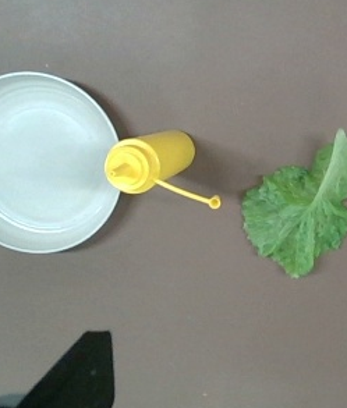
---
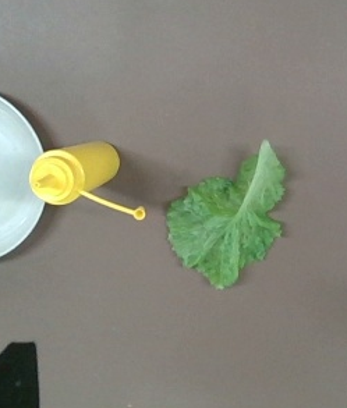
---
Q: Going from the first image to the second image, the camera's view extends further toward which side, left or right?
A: right
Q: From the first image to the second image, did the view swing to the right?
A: yes
